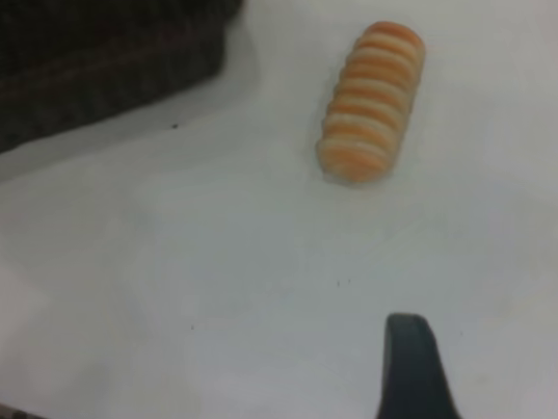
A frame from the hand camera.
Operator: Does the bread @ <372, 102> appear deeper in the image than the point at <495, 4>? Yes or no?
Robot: no
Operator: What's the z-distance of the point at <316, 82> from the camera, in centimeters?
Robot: 54.6 cm.
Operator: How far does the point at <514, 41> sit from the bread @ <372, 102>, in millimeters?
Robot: Looks like 169 mm.
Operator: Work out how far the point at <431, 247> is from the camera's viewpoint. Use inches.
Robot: Maybe 18.9 in.
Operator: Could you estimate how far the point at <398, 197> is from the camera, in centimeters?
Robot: Estimated at 50.0 cm.
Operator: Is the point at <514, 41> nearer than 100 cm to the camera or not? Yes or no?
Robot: yes
